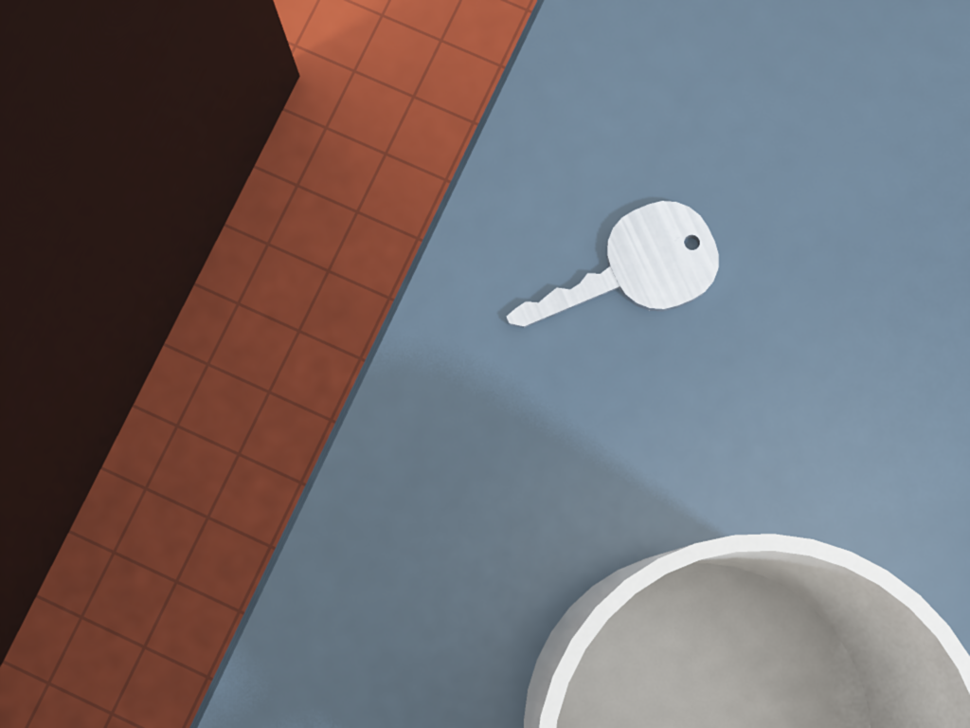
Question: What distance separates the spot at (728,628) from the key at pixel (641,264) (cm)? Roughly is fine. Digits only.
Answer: 9

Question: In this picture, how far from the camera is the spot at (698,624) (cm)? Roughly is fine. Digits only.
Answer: 31

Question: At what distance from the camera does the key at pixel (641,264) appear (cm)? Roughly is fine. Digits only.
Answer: 33

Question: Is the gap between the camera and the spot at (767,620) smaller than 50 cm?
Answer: Yes

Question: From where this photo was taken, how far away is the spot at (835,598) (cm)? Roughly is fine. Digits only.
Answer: 28

